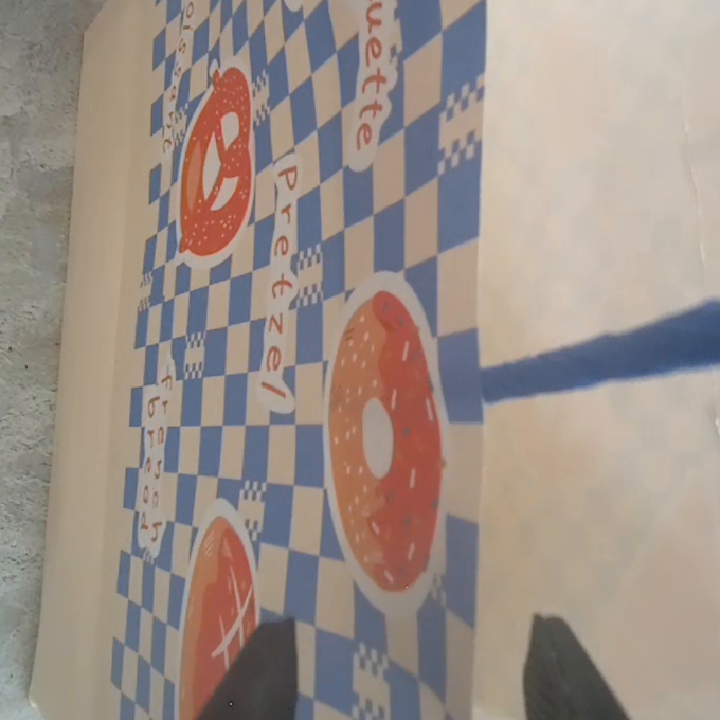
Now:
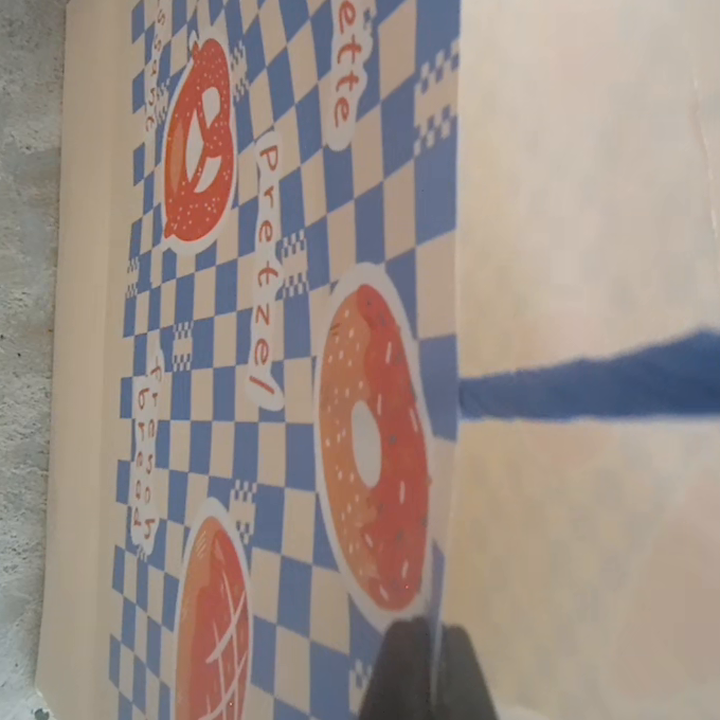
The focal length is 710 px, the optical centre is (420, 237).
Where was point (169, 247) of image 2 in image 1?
[184, 261]
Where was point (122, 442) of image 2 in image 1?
[130, 449]
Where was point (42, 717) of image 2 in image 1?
out of view
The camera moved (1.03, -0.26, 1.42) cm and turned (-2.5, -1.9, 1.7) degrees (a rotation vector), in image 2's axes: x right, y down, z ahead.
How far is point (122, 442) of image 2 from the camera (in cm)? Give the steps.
Match in image 1: (130, 449)
Lens distortion: small, but non-square pixels can throw off triangulation
Depth by eye ~ 21.1 cm
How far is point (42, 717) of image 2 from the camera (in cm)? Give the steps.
Match in image 1: out of view, so can't triangulate
Depth by eye ~ 28.0 cm
